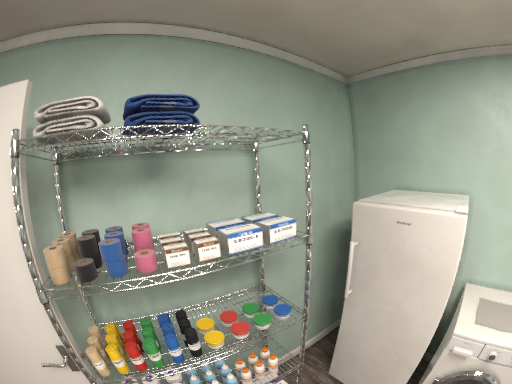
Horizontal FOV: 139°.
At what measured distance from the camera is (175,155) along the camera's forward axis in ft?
2.99

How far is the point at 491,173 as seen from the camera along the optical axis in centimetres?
71.5

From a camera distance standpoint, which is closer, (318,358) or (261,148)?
(261,148)

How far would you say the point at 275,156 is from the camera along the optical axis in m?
1.21

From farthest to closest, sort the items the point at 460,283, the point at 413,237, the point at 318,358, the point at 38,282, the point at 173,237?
the point at 318,358
the point at 460,283
the point at 413,237
the point at 173,237
the point at 38,282

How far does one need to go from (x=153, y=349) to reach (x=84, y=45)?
4.306 ft

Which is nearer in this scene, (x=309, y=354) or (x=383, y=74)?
(x=383, y=74)

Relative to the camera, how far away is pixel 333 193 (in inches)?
60.26

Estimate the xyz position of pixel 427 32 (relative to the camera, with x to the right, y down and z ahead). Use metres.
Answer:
(0.979, -0.911, 0.670)

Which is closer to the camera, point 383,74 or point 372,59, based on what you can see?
point 372,59

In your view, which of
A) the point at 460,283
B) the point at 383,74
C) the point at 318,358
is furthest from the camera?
the point at 318,358

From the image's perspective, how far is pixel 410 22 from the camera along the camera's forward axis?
2.117 feet

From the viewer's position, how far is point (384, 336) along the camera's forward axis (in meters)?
0.83

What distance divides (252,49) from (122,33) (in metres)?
0.74

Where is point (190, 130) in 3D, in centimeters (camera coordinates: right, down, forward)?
(-20.5, -19.2, 62.2)

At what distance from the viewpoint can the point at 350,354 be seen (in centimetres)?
101.9

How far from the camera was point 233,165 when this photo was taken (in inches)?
42.28

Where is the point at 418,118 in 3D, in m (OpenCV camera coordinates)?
(1.150, -0.520, 1.126)

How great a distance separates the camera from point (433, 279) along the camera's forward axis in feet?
2.11

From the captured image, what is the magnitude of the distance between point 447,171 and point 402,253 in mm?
762

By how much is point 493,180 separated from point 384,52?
110.6 cm

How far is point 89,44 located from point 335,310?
2673 mm

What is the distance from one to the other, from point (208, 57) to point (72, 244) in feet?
3.47
